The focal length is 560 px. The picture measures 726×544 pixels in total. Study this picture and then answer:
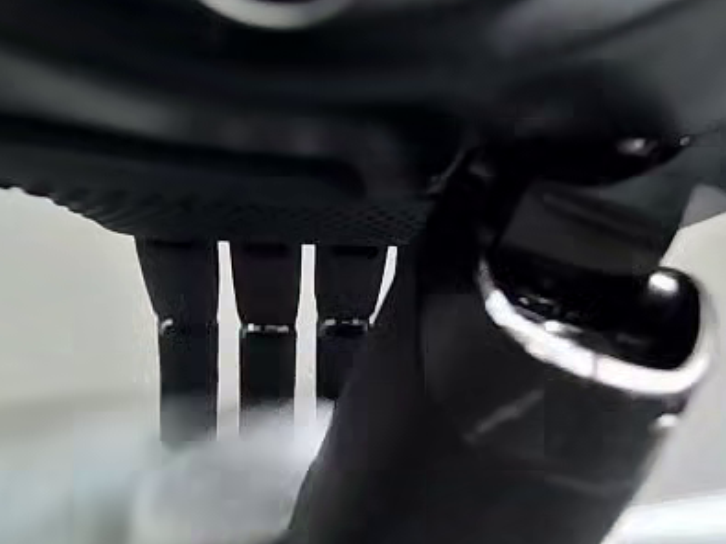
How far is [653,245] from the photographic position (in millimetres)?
65

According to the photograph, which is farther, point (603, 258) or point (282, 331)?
point (282, 331)

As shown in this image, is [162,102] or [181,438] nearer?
[162,102]

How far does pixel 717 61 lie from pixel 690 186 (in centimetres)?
1.4

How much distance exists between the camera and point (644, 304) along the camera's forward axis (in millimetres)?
68

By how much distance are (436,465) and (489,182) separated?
0.109 ft

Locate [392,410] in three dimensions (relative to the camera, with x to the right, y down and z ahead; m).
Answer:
(0.004, 0.017, 0.068)

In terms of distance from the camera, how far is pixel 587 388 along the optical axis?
57mm

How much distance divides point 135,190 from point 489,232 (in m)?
0.042

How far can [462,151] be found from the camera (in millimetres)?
63

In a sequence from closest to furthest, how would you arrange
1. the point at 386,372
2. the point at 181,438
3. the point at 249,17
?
1. the point at 249,17
2. the point at 386,372
3. the point at 181,438

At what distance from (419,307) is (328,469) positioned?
0.030m

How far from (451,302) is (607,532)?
37 millimetres

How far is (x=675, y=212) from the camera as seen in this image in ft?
0.211

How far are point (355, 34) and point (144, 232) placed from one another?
0.053 m

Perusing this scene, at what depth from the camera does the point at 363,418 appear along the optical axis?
7.2cm

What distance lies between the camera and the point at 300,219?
0.271ft

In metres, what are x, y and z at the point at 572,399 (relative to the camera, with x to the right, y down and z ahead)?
(0.022, 0.013, 0.058)

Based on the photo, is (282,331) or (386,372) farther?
(282,331)

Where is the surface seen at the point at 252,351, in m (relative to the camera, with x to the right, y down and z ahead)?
(-0.030, 0.022, 0.148)

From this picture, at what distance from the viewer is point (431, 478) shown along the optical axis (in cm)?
6.5

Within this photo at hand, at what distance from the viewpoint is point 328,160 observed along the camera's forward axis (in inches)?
2.47

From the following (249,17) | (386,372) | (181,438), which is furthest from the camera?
(181,438)
